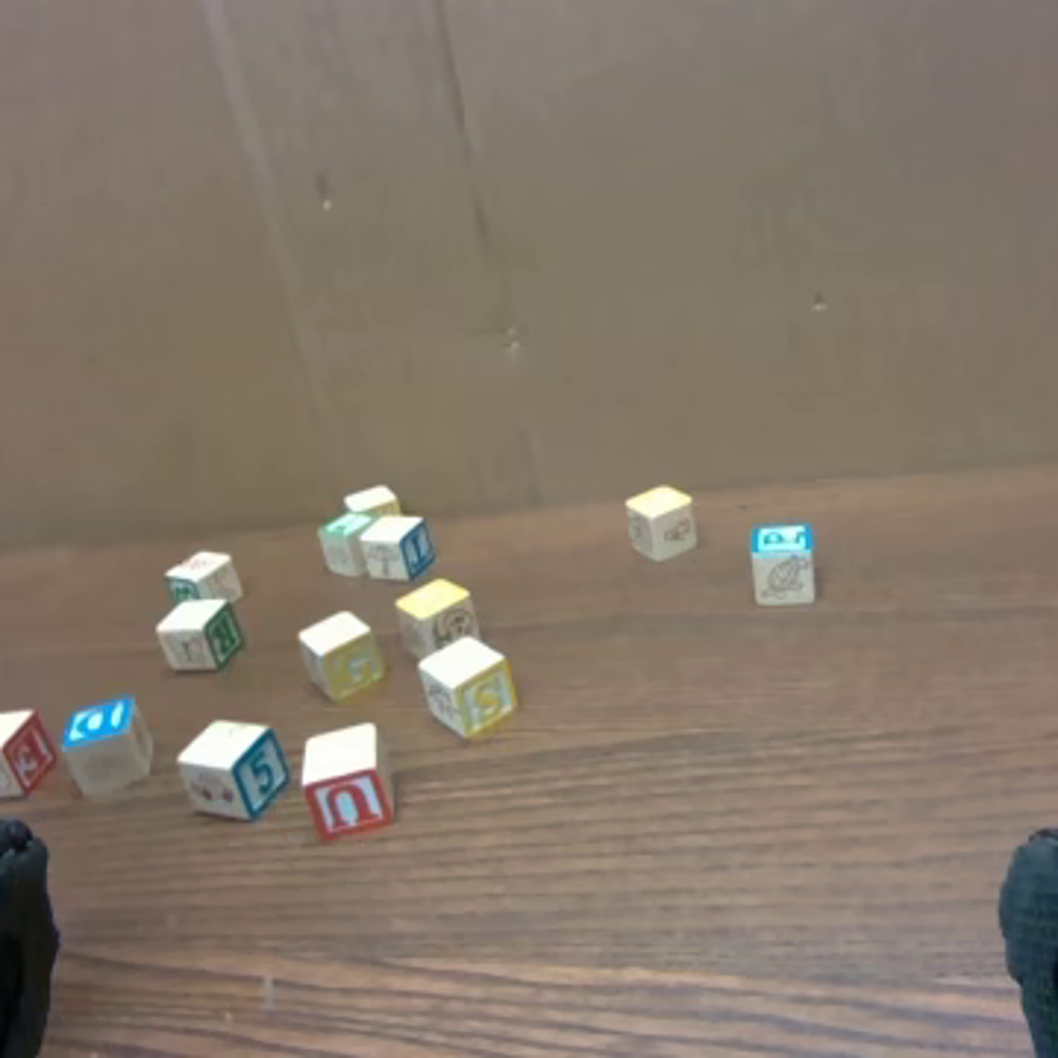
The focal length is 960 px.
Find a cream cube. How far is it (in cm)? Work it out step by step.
Location: (659, 512)
Endpoints: (657, 489), (666, 559)
Size in the image = √((666 - 657)² + (559 - 489)²) = 71 px
Actual size ≈ 4.1 cm
Distance from the camera = focal length · actual size / size in the image = 960 · 4.1 / 71 = 55.4 cm
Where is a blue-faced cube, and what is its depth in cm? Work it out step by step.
Location: (783, 542)
Endpoints: (784, 524), (784, 603)
Size in the image = 603 - 524 = 79 px
Actual size ≈ 4.0 cm
Distance from the camera = focal length · actual size / size in the image = 960 · 4.0 / 79 = 48.6 cm
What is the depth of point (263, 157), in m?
0.59
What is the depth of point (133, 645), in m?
0.57
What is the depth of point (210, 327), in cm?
65.6
